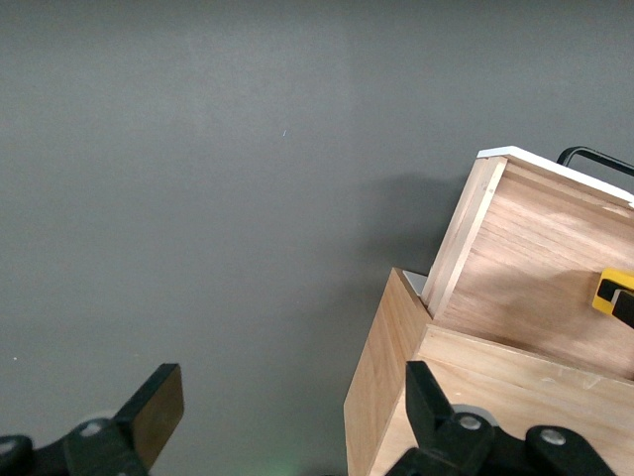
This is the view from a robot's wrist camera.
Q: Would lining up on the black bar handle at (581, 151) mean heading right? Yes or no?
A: yes
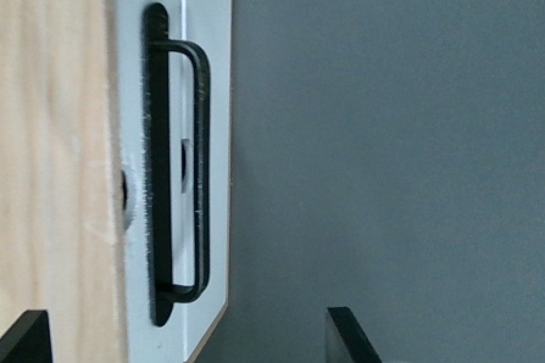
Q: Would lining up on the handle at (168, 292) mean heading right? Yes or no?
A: no
